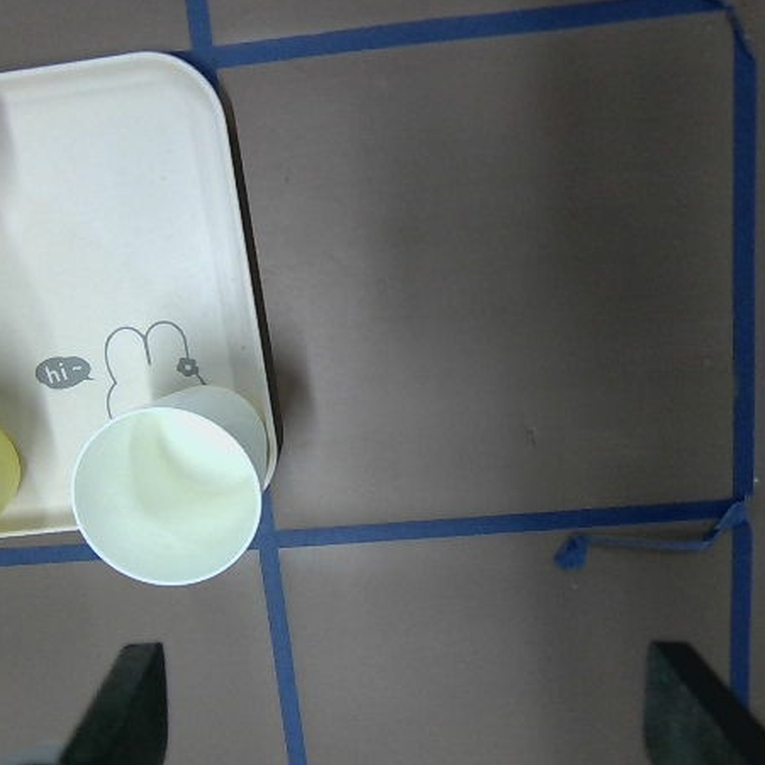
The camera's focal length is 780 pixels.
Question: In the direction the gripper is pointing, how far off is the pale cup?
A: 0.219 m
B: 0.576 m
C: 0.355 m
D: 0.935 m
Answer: A

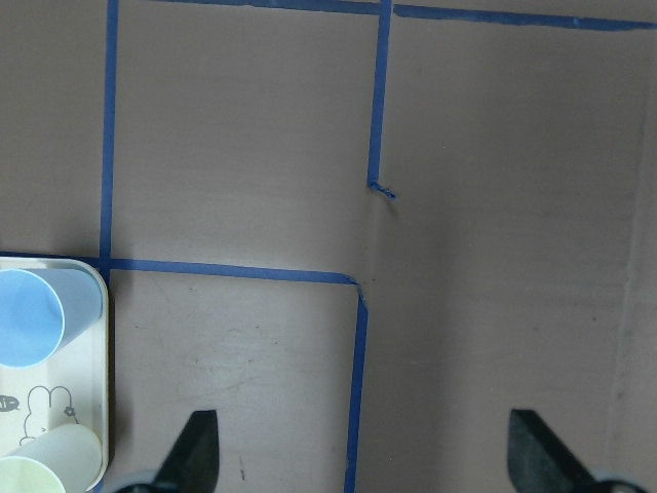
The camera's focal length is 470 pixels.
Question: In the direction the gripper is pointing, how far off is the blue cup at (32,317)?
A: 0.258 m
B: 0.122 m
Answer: A

